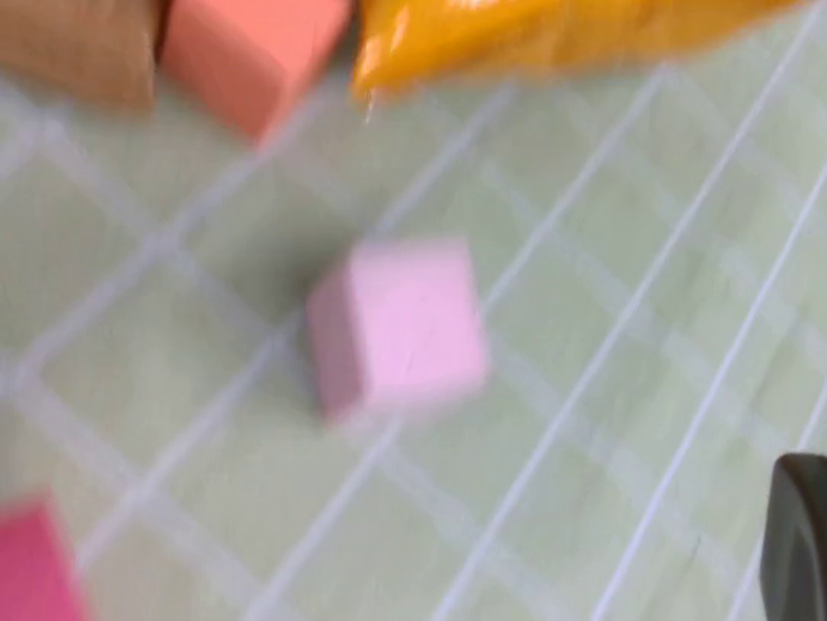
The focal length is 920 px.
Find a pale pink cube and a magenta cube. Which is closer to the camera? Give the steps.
Pale pink cube: pixel (400, 325), depth ~ 23.8 cm
Magenta cube: pixel (31, 583), depth ~ 20.6 cm
Compare the depths: 20.6 < 23.8
Answer: magenta cube
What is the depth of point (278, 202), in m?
0.28
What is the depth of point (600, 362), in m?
0.31
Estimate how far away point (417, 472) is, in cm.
26.3
